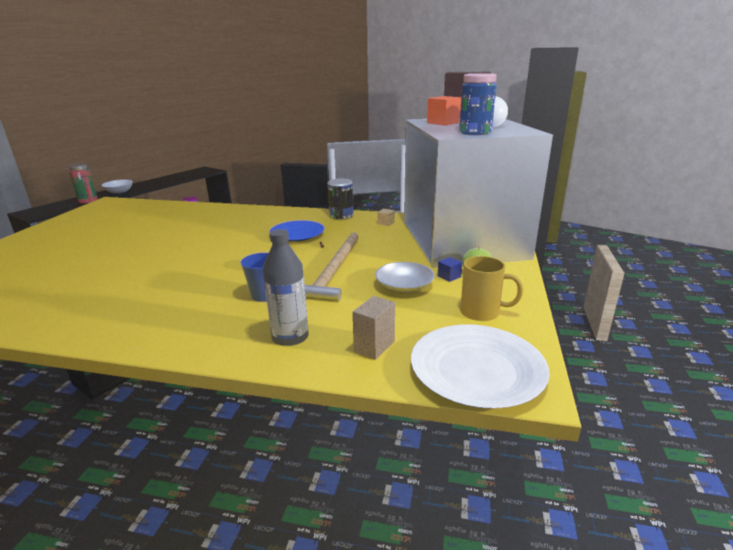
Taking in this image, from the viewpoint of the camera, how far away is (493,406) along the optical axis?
632 millimetres

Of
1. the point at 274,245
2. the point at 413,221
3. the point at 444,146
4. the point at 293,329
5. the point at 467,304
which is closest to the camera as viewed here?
the point at 274,245

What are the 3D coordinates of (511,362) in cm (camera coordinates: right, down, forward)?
(23.5, 14.1, 74.3)

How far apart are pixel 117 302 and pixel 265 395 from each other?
0.45 m

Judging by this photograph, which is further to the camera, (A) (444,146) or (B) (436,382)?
(A) (444,146)

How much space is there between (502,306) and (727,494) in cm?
122.9

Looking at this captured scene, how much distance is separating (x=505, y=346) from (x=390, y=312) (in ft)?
0.66

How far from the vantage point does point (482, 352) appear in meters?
0.77

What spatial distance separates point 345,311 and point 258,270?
188mm

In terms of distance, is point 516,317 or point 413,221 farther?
point 413,221

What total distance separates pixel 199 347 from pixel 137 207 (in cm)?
93.5

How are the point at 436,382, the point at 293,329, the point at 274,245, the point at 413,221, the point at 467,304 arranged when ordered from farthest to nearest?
the point at 413,221, the point at 467,304, the point at 293,329, the point at 274,245, the point at 436,382

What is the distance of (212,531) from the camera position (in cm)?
137.2

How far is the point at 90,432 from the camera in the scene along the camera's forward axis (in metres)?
1.74

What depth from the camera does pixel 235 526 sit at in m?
1.38

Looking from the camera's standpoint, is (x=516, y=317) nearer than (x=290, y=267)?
No

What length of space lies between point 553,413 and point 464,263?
31.2cm

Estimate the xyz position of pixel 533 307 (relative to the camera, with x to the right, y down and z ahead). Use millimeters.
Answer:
(329, 64, 905)

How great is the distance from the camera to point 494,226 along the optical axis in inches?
41.34

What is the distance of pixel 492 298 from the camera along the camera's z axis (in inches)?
33.23

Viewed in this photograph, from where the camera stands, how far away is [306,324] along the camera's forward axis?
2.669 ft

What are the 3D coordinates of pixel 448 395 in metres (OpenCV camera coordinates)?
(0.117, 0.172, 0.656)

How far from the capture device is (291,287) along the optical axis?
757 millimetres
